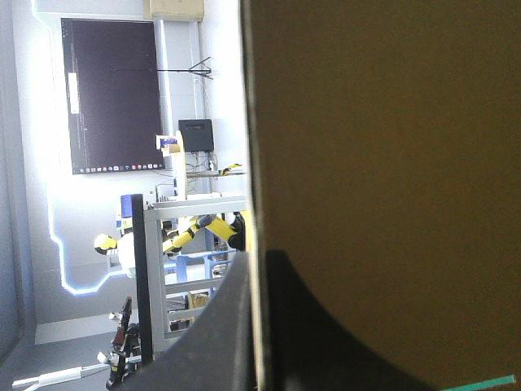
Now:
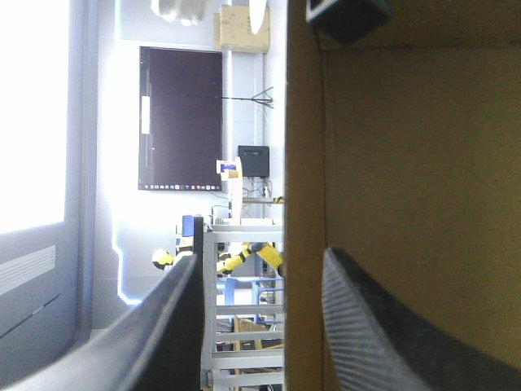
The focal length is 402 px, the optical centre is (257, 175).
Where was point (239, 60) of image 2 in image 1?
[172, 30]
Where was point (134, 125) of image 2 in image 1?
[62, 105]
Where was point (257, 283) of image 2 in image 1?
[209, 257]
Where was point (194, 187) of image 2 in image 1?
[134, 167]
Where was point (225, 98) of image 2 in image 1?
[160, 70]
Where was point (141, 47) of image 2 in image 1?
[62, 19]
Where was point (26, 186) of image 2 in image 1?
out of view
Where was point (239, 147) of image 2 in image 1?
[180, 121]
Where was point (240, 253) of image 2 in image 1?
[188, 229]
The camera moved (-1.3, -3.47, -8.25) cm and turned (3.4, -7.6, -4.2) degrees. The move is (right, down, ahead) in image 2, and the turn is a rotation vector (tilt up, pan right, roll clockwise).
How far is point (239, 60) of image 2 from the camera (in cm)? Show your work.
Match in image 1: (172, 30)
Lens distortion: small
With the camera's turn undone = (172, 30) rotated by (-3.4, 7.6, 4.2) degrees = (237, 55)
Disparity in y = 55 − 60 = -5 px, too small to triangulate
Depth by eye ≈ 519.6 cm
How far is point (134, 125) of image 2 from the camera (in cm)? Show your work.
Match in image 1: (62, 105)
Lens distortion: small
With the camera's turn undone = (62, 105) rotated by (-3.4, 7.6, 4.2) degrees = (130, 121)
Disparity in x = 130 − 134 = -4 px, too small to triangulate
Depth by eye ≈ 504.5 cm
